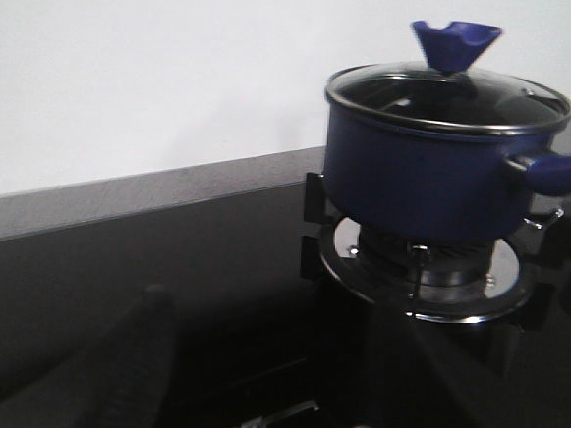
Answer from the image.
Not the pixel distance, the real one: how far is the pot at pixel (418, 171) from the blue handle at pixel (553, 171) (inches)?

about 2.8 inches

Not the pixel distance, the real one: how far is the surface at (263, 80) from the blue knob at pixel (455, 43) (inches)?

about 11.9 inches

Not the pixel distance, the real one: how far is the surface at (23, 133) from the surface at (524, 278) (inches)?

about 19.1 inches

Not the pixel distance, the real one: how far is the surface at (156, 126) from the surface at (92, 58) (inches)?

about 3.9 inches

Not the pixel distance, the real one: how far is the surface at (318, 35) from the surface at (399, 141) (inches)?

about 13.4 inches

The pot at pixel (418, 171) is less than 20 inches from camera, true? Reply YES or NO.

YES

